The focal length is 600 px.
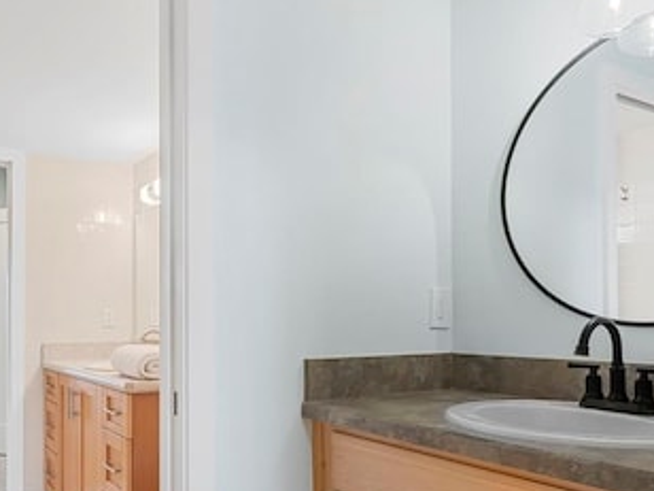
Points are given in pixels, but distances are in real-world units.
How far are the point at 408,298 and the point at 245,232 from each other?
23.7 inches

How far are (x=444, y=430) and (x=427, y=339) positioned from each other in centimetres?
69

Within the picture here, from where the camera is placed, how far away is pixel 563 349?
170cm

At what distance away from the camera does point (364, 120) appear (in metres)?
1.77

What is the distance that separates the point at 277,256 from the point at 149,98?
5.62 ft

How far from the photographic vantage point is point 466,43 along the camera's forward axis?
2.02 meters

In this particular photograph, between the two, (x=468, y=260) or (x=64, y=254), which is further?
(x=64, y=254)

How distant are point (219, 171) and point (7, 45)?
1426 millimetres

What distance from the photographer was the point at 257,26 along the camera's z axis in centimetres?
157

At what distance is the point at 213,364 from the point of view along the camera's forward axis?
1.36m

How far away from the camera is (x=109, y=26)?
2211 mm

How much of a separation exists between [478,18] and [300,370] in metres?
1.19

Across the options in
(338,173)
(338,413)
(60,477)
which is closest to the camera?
(338,413)

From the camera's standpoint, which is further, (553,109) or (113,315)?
(113,315)

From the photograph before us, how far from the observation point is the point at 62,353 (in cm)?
346

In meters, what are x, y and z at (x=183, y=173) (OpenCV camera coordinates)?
(-0.34, -0.16, 1.37)

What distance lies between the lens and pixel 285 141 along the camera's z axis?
1583 mm

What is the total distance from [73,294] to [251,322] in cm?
255

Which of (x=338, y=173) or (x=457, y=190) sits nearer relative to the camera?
(x=338, y=173)

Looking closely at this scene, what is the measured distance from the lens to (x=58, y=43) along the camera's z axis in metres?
2.29

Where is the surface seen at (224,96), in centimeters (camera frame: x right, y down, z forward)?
(-26, -35, 147)

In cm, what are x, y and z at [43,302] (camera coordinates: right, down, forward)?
(-176, 35, 344)

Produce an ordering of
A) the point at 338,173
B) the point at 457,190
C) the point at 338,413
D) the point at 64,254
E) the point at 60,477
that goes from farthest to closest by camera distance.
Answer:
the point at 64,254, the point at 60,477, the point at 457,190, the point at 338,173, the point at 338,413
